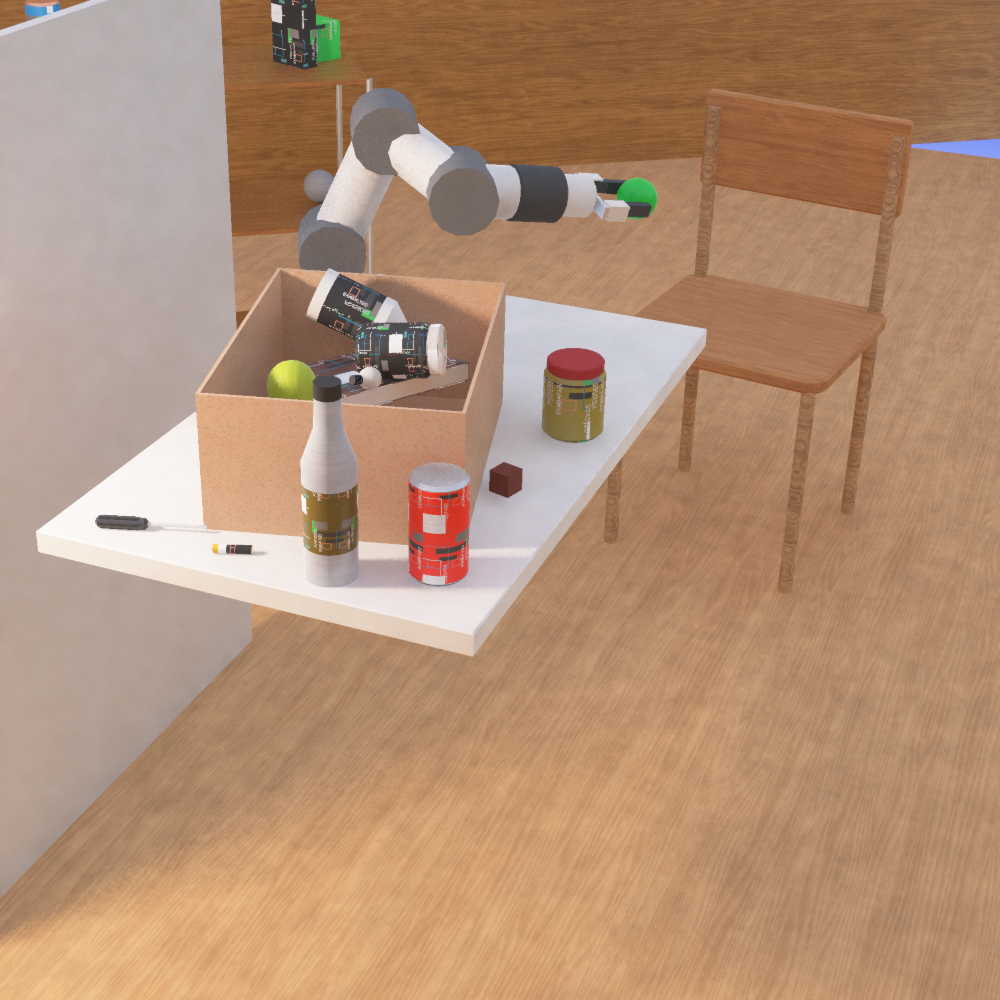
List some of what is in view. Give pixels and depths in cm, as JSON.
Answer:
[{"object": "bulb", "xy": [367, 378], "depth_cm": 199.0}, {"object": "ball", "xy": [638, 193], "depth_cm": 230.1}]

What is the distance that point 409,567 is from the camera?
6.090 ft

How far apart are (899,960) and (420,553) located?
1.084 m

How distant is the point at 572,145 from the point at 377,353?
391.8 cm

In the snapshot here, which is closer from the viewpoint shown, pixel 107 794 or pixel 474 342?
pixel 474 342

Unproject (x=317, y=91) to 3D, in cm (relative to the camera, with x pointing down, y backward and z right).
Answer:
(-131.0, -543.5, -58.5)

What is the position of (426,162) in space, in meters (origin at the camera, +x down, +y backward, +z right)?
(-0.435, -2.187, -0.095)

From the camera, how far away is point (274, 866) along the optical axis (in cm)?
258.3

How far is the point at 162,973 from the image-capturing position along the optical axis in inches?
93.63

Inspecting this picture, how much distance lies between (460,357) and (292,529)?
1.387ft

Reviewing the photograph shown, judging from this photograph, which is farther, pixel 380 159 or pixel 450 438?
pixel 380 159

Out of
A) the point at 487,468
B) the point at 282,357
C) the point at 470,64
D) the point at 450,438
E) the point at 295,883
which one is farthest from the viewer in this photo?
the point at 470,64

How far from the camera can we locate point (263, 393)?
2.168 meters

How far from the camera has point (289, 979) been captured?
237.4 cm

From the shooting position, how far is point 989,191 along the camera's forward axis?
5.658 metres

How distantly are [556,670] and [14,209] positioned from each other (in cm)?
132.5

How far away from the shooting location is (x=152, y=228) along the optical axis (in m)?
2.537

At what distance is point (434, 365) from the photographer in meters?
2.006
